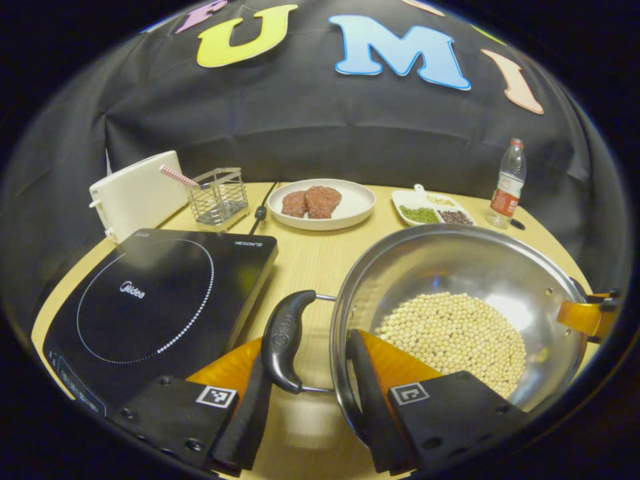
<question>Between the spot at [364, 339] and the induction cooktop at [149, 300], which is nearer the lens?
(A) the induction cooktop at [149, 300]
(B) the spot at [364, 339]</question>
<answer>(B)</answer>
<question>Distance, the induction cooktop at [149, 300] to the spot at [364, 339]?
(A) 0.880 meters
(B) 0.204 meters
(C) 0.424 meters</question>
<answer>(B)</answer>
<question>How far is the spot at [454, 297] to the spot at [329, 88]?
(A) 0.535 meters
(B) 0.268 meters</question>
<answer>(A)</answer>
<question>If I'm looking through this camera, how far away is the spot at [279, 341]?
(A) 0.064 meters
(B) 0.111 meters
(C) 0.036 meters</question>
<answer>(B)</answer>
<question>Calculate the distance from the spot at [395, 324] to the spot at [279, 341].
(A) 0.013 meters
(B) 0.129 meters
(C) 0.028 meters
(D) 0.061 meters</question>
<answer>(B)</answer>
